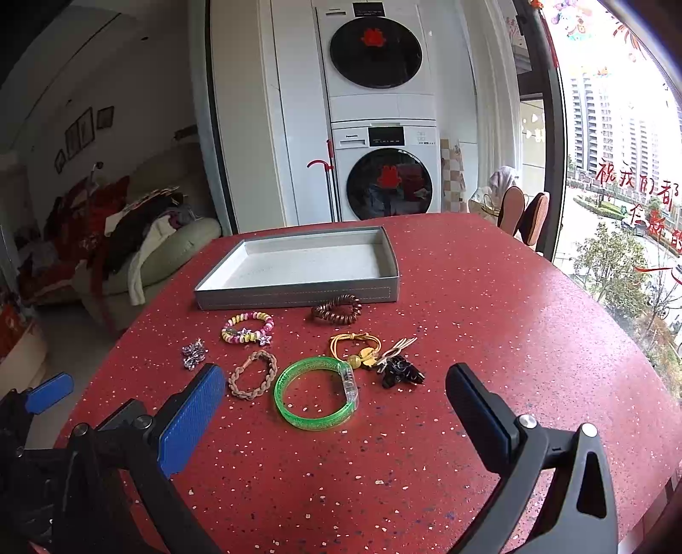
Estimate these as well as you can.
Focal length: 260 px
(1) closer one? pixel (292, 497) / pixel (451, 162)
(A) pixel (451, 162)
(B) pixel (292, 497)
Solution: (B)
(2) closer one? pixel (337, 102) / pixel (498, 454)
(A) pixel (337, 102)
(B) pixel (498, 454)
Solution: (B)
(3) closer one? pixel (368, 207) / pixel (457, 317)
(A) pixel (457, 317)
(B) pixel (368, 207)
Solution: (A)
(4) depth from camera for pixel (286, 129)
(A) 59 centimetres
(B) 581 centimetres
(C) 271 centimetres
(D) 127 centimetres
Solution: (D)
